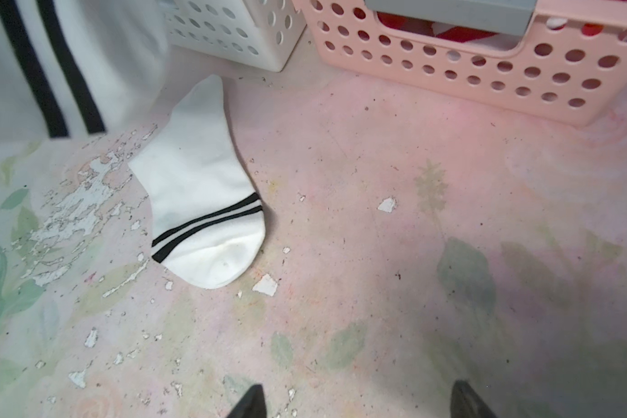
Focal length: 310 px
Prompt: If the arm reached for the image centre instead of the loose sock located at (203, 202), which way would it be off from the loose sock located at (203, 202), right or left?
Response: Right

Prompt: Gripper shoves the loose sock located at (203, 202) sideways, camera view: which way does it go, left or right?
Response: Left

